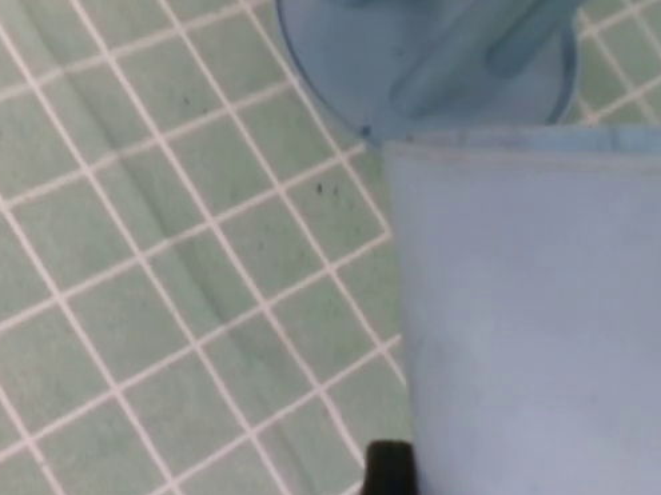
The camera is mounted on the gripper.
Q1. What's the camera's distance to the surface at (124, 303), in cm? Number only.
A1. 35.4

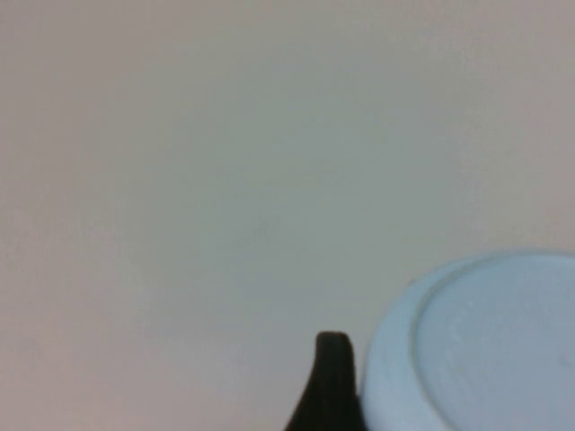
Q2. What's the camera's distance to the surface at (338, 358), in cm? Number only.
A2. 10.1

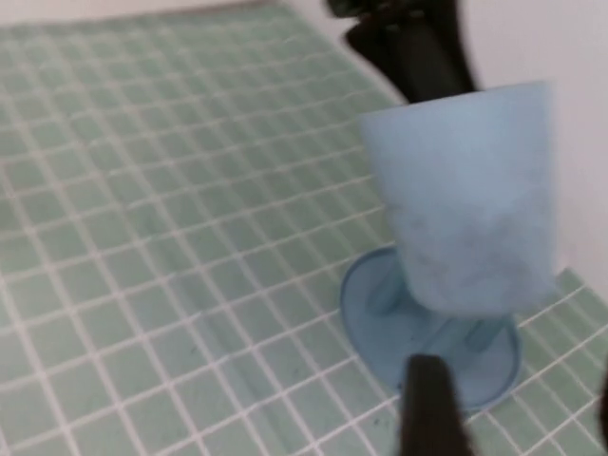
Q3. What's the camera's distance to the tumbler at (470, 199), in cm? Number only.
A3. 28.5

